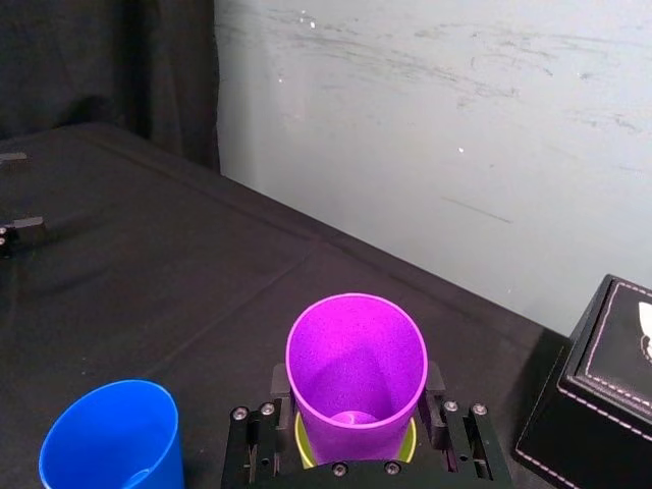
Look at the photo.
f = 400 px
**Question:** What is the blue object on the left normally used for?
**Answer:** Holding drinks

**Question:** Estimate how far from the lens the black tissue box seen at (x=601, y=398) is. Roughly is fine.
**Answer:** The distance from the camera to the black tissue box seen at (x=601, y=398) is 0.22m.

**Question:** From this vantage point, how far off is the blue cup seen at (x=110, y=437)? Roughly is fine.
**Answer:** The camera is separated from the blue cup seen at (x=110, y=437) by 0.24m.

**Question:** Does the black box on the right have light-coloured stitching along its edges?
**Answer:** Yes, the black box has light-coloured stitching along its edges.

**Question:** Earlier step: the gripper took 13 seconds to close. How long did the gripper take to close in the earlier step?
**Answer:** 13 seconds

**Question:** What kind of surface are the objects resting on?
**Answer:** A surface covered with black cloth

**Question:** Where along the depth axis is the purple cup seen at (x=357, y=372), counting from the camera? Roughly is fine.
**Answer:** Relative to the camera, the purple cup seen at (x=357, y=372) sits at a depth of 0.20m.

